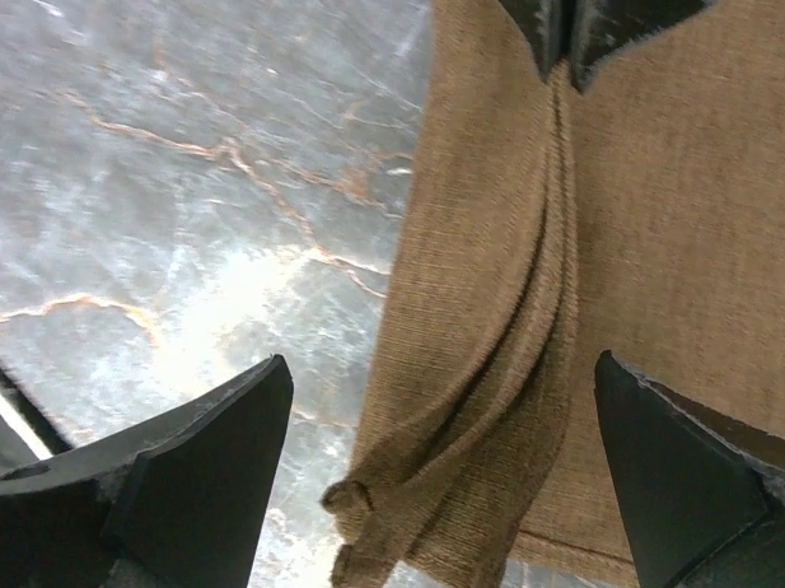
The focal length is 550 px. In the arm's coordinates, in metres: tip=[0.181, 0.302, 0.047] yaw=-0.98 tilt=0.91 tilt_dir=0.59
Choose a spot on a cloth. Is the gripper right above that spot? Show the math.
Cloth: at (687, 217)
Spot straight below the gripper: (443, 360)
Offset right in the image ≈ 0.082 m
Offset up in the image ≈ 0.047 m
Image right, in the arm's axes = (cos(yaw), sin(yaw)) = (cos(-0.98), sin(-0.98)) = (0.557, -0.830)
Image up, in the arm's axes = (-sin(yaw), cos(yaw)) = (0.830, 0.557)
Move = offset right · image right + offset up · image up = 0.082 · (0.557, -0.830) + 0.047 · (0.830, 0.557) = (0.085, -0.042) m
New position = tip + move = (0.181, 0.302) + (0.085, -0.042) = (0.266, 0.260) m
Length of the move = √(0.085² + (-0.042)²) = 0.095 m
Lined up (within 0.02 m)? 0.095 ≥ 0.02, so no
